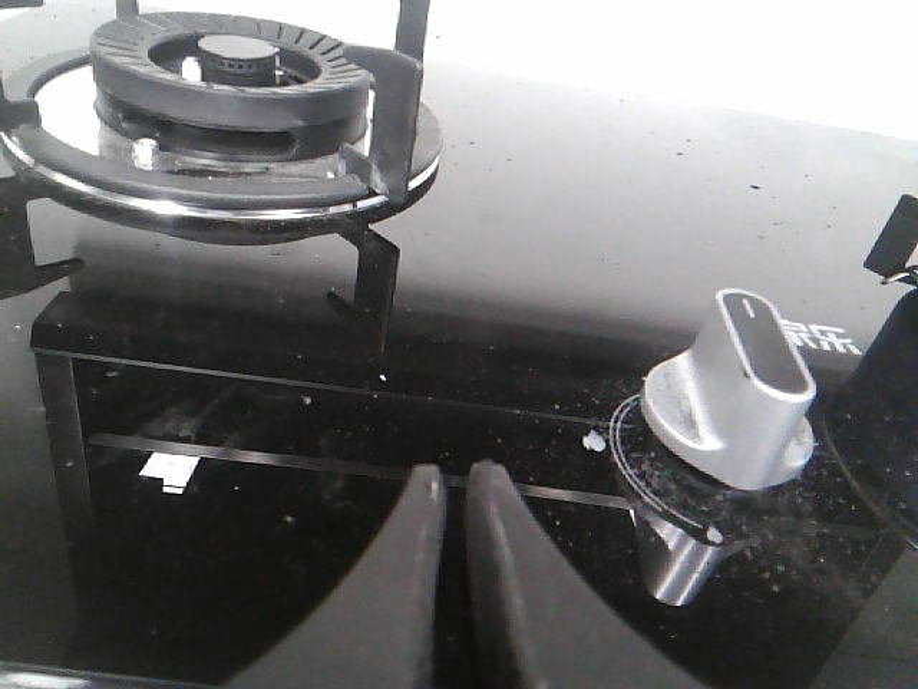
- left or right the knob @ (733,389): right
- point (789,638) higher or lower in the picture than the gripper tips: lower
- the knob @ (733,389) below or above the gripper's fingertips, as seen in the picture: above
